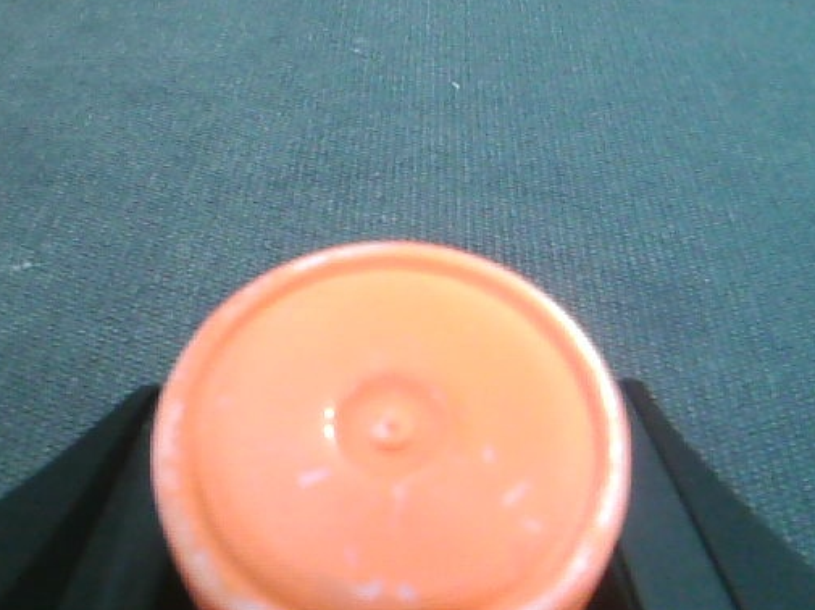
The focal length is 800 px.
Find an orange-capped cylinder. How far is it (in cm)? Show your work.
Location: (389, 441)
Endpoints: (154, 436), (626, 436)
Apparent size = 626 - 154 = 472 px
Real size: about 4.6 cm
Depth = focal length * real size / apparent size = 800 * 4.6 / 472 = 7.8 cm
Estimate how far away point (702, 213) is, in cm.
21.2
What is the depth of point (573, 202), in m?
0.211
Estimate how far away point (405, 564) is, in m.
0.071
